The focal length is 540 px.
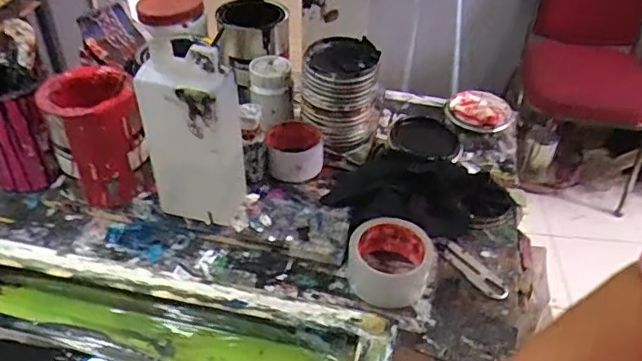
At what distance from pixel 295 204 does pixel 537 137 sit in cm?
157.4

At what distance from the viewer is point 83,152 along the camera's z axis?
0.636 metres

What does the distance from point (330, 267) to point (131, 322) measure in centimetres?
22.5

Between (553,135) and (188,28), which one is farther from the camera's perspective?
(553,135)

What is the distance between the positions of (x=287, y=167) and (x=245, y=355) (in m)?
0.267

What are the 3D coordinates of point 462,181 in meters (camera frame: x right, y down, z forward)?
(0.189, 0.002, 0.719)

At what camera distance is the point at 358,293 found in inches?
24.23

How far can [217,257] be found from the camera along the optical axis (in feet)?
2.120

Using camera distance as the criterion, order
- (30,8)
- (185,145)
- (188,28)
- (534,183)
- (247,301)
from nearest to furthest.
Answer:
(247,301), (185,145), (188,28), (30,8), (534,183)

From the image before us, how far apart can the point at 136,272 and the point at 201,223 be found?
122mm

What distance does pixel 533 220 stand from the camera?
1841 mm

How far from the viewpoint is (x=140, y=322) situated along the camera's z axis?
563 mm

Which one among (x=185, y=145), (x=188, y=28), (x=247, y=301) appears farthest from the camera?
(x=188, y=28)

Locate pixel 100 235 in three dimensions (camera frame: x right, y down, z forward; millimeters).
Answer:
(-276, 68, 673)

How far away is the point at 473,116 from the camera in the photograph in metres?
0.879

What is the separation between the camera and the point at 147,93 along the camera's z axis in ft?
1.868

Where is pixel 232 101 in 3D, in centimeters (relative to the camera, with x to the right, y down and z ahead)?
(-9.9, -8.9, 60.2)

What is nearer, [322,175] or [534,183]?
[322,175]

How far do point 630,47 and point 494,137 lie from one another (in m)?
1.724

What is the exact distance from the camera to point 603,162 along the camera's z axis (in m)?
2.050

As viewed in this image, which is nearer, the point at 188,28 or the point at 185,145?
the point at 185,145

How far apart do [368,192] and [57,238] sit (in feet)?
1.291

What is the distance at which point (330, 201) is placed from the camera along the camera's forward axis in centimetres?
71.1
